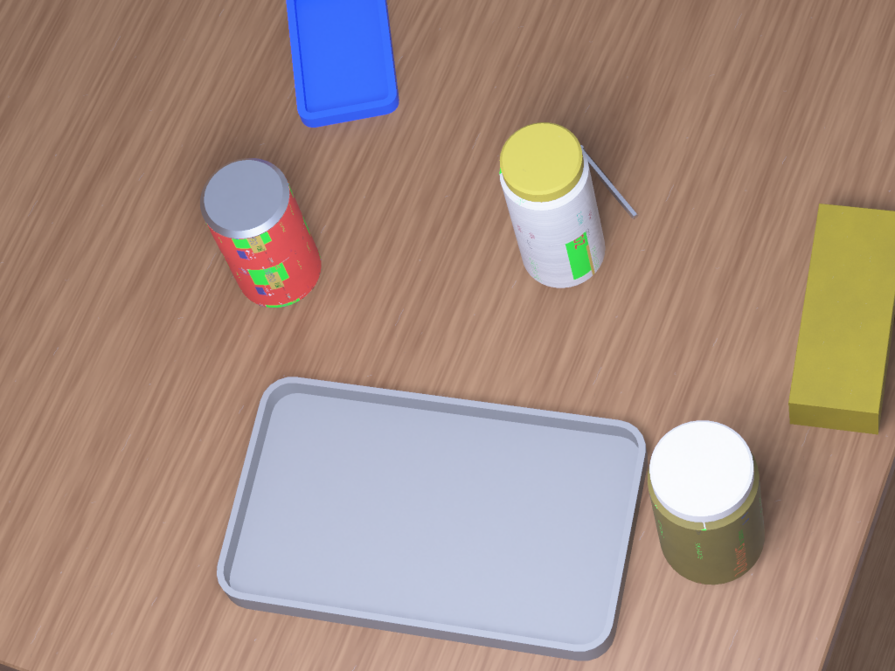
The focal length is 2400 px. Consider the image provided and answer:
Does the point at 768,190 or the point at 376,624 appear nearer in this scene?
the point at 376,624

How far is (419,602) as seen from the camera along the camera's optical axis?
1.695 metres

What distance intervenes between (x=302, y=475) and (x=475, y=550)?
14.3 centimetres

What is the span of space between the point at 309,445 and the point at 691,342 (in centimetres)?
29.0

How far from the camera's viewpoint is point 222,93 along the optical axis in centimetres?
190.8

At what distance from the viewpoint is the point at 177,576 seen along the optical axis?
1.736 meters

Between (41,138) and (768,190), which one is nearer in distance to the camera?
(768,190)

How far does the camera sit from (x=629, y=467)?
5.624ft

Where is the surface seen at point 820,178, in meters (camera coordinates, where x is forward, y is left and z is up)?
(1.793, -0.279, 0.117)

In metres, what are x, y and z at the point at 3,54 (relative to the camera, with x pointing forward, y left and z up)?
(1.957, 0.363, 0.229)

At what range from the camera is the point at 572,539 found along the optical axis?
5.570 feet

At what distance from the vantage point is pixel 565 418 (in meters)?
1.718

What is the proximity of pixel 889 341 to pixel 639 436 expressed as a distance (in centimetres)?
18.9

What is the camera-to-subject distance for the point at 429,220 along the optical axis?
1.829 meters

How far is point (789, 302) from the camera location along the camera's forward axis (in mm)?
1753

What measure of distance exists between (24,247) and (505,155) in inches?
16.83

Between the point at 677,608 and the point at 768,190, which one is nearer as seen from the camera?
the point at 677,608
